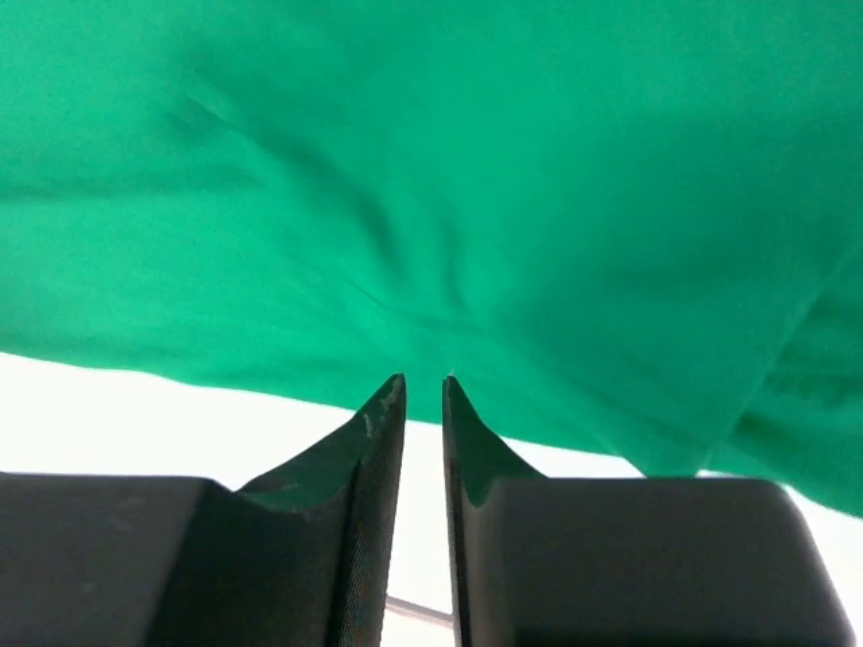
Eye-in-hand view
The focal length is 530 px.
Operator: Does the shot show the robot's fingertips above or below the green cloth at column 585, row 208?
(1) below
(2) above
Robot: 1
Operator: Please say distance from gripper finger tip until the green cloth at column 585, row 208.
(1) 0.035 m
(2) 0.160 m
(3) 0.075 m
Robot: 3
